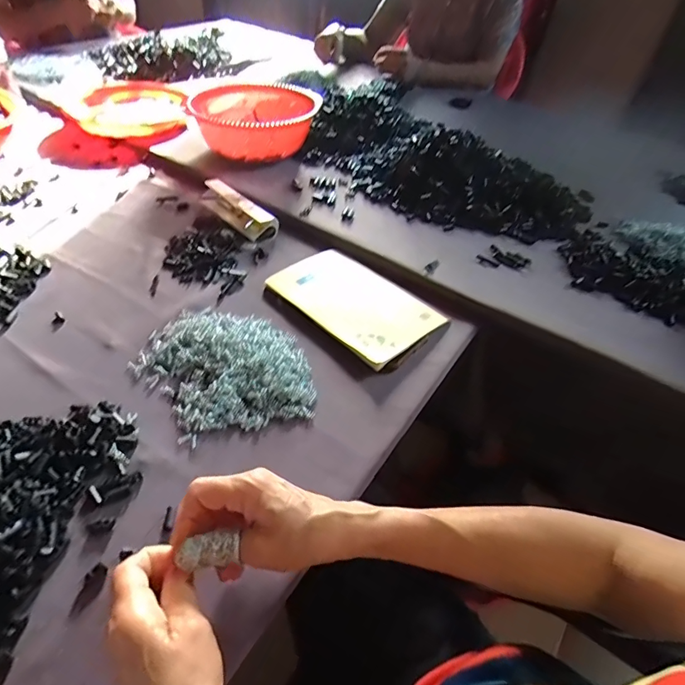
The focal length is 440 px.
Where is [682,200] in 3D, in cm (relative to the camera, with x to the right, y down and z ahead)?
(67.0, -28.1, 87.1)

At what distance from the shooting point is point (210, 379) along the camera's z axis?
1.505ft

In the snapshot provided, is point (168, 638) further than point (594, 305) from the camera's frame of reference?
No

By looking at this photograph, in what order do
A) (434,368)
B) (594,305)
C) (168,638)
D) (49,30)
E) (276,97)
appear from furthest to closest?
(49,30) > (276,97) > (594,305) > (434,368) > (168,638)

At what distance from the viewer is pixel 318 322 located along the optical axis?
1.753 feet

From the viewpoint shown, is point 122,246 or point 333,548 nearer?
point 333,548

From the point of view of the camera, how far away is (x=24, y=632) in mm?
302

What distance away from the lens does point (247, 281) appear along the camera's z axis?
1.970 ft

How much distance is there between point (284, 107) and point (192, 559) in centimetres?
89.0

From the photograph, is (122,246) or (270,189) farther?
(270,189)

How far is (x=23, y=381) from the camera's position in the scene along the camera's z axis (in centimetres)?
45.5

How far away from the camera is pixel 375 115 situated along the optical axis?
0.960 m

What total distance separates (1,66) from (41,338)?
0.833m

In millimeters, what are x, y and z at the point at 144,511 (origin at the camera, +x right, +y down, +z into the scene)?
(-169, 144, 368)

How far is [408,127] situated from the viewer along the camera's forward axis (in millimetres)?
972

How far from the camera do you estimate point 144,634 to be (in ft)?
0.777

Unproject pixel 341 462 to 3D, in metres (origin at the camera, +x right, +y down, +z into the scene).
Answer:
(-0.001, 0.114, 0.414)

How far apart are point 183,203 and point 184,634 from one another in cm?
65.7

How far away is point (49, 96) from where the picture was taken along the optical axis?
1.008 meters

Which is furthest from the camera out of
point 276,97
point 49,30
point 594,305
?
point 49,30

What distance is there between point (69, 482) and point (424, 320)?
415mm

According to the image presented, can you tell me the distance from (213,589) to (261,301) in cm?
34.5

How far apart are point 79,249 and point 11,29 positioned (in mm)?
1360
